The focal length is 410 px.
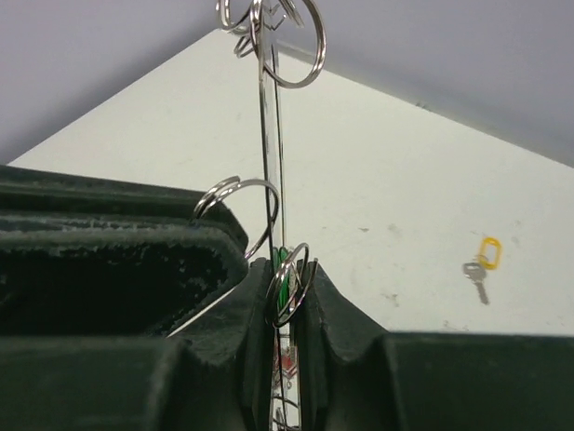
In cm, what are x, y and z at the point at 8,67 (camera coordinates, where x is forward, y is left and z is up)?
(50.6, 34.7, 18.5)

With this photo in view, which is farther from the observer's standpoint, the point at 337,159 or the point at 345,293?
the point at 337,159

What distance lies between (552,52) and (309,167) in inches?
14.60

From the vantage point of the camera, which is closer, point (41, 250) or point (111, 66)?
point (41, 250)

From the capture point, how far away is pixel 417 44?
2.115ft

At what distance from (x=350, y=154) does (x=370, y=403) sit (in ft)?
1.84

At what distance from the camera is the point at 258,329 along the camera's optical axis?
0.294ft

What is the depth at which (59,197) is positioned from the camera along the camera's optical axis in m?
0.07

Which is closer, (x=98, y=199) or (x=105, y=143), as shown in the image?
(x=98, y=199)

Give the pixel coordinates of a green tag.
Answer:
(279,258)

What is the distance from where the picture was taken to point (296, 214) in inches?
20.09

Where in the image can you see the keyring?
(271, 134)

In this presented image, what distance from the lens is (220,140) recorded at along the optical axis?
1.937 feet

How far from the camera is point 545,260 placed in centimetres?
48.3

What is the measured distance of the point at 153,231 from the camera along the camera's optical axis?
0.07m

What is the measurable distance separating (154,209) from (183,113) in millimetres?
592

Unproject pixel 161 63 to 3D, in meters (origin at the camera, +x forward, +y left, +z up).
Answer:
(0.733, 0.227, 0.275)

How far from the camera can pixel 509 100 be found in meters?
0.62

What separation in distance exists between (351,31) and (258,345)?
2.328 ft
